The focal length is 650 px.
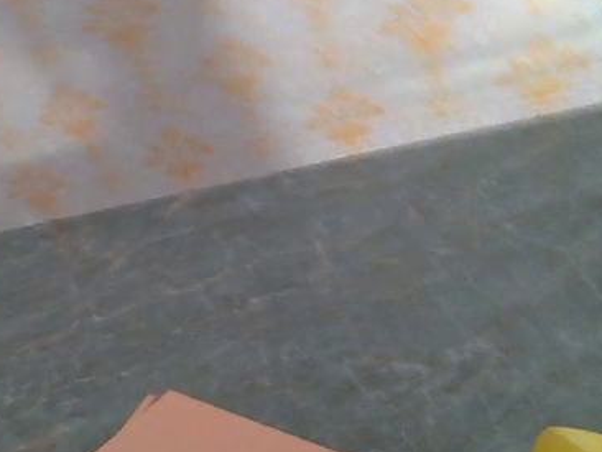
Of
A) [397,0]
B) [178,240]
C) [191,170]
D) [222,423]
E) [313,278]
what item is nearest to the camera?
[222,423]

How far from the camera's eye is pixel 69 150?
0.539 m

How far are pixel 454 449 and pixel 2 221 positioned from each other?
467 millimetres

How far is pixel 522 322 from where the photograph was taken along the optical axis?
357 mm

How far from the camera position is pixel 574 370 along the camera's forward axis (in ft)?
1.074

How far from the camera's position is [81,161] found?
545mm

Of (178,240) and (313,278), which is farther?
(178,240)

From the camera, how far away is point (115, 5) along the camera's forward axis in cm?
46.2

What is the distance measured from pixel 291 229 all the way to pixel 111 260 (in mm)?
151

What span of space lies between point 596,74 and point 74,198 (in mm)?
433

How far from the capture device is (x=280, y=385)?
1.193 ft

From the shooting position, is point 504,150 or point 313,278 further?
point 504,150

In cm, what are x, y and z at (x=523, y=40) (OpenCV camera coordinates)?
(15.5, -13.1, 47.1)

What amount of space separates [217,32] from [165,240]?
0.167 metres

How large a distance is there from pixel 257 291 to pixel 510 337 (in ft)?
0.524

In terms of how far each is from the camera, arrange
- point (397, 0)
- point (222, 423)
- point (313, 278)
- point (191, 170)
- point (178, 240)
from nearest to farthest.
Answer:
1. point (222, 423)
2. point (313, 278)
3. point (397, 0)
4. point (178, 240)
5. point (191, 170)

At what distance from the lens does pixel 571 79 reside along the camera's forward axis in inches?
19.21

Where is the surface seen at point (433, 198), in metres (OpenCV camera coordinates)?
(0.090, -0.020, 0.462)

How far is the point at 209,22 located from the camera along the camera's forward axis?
46.8cm

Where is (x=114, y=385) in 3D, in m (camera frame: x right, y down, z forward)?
(-0.118, 0.101, 0.395)

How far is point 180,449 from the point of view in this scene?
0.279 meters

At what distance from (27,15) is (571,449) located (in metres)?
0.489

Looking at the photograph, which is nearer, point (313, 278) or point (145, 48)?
point (313, 278)
